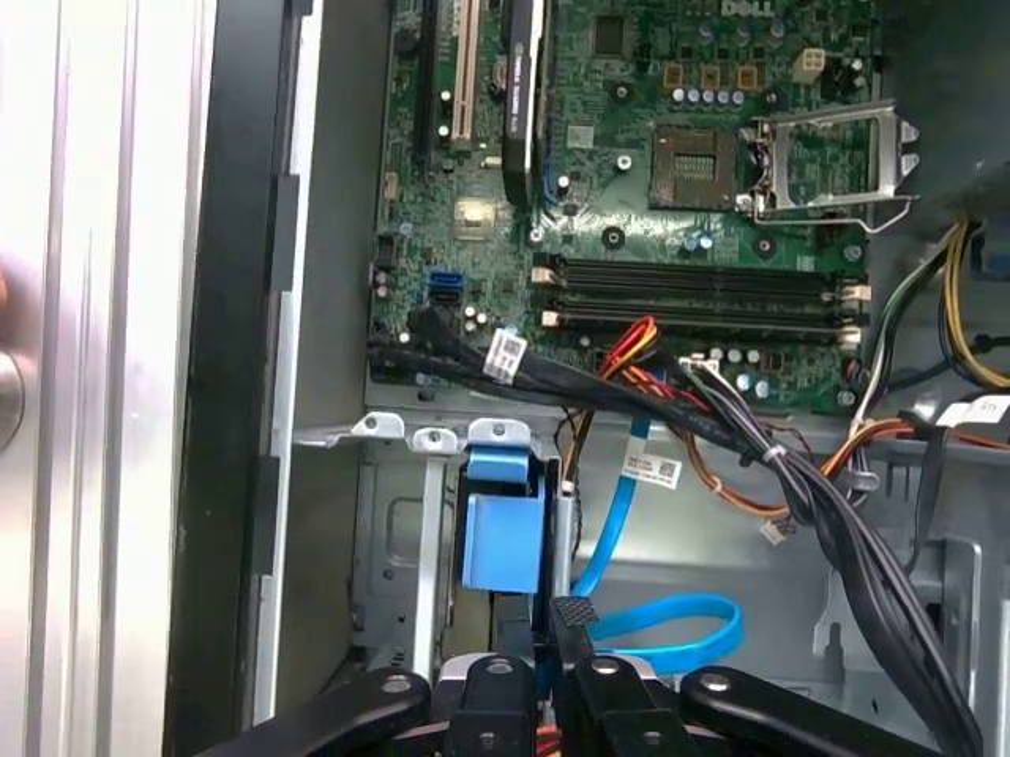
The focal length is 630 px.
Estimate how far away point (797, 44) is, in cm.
31.0
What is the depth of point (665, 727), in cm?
9.0
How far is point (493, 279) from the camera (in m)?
0.318
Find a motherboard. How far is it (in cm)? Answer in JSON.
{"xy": [576, 164], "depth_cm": 31.8}
